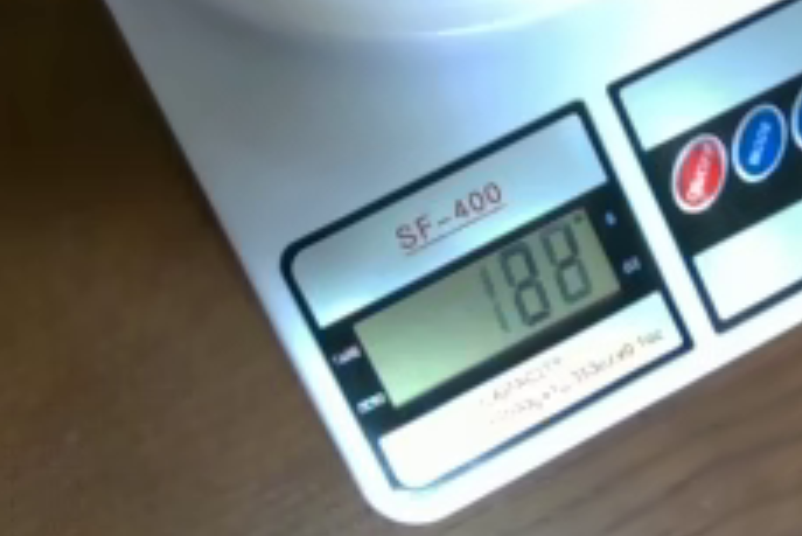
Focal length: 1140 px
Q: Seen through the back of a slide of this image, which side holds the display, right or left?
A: left
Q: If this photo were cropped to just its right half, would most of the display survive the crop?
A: yes
